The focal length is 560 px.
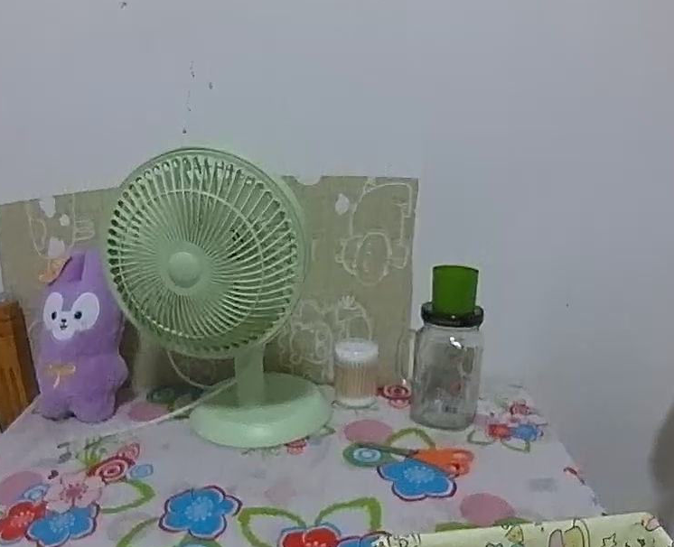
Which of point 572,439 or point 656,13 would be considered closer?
point 656,13

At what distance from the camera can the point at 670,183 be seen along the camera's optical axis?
27.96 inches

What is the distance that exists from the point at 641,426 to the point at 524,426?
0.32 meters

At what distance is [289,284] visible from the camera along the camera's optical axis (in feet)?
1.72

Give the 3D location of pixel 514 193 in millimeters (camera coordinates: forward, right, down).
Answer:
(717, 231, -115)

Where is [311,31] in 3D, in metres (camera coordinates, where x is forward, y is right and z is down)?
(0.670, -0.036, -0.317)

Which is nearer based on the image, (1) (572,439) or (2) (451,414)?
(2) (451,414)

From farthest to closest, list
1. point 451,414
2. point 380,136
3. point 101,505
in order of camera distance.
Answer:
point 380,136 → point 451,414 → point 101,505

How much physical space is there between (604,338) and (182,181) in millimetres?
621

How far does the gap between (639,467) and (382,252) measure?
0.57 m

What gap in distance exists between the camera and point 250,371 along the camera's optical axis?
636mm

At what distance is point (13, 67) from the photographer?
0.66m

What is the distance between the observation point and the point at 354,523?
1.480 feet

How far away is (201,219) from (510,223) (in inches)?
16.45

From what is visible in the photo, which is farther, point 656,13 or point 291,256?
point 656,13

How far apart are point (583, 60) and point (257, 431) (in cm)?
64.0

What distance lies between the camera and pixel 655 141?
697 mm

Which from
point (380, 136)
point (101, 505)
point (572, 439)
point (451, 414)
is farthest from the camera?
point (572, 439)

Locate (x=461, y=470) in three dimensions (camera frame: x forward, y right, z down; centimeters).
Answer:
(53.5, 12.8, 20.0)

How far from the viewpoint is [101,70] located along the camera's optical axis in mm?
670

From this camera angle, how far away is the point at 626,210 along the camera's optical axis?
2.360 ft

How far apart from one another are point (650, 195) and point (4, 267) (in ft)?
3.06

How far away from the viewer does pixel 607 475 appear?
2.647 feet
